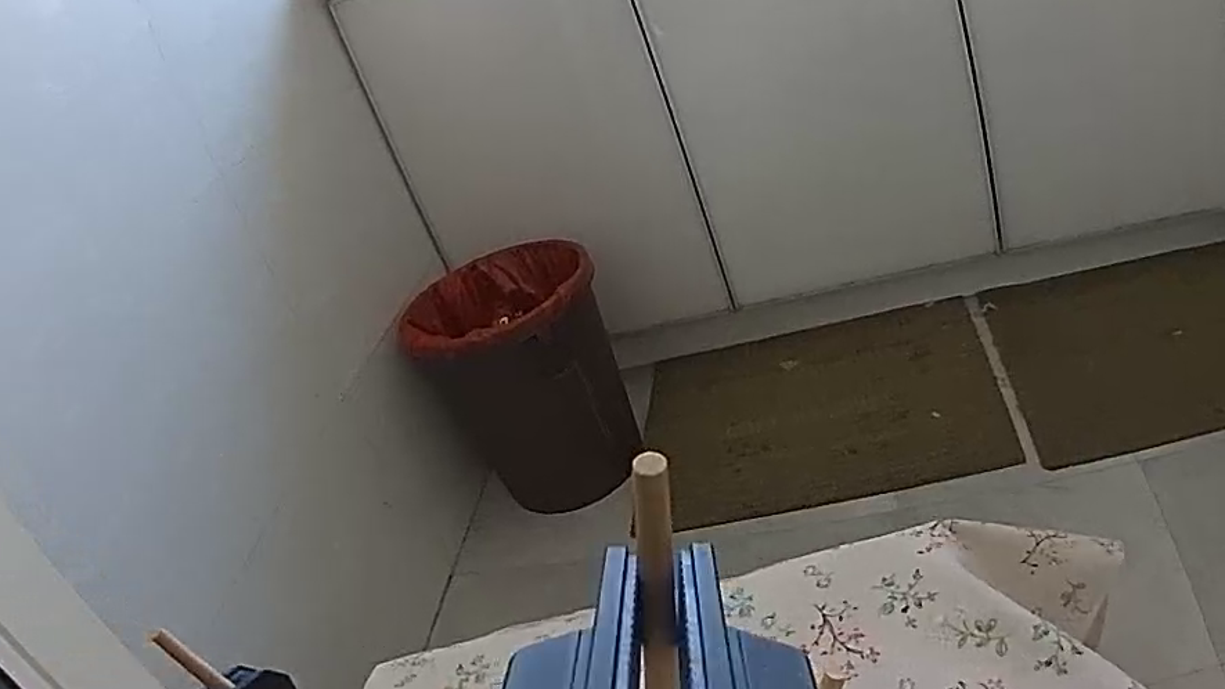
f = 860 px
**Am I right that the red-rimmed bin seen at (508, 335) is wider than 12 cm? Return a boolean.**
True

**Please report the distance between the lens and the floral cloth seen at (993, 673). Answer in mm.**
471 mm.

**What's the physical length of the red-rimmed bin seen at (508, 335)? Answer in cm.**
36.9 cm.

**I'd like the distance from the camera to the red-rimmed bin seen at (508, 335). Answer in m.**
0.969 m.

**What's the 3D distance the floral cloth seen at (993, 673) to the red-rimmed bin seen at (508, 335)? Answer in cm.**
66.3 cm.

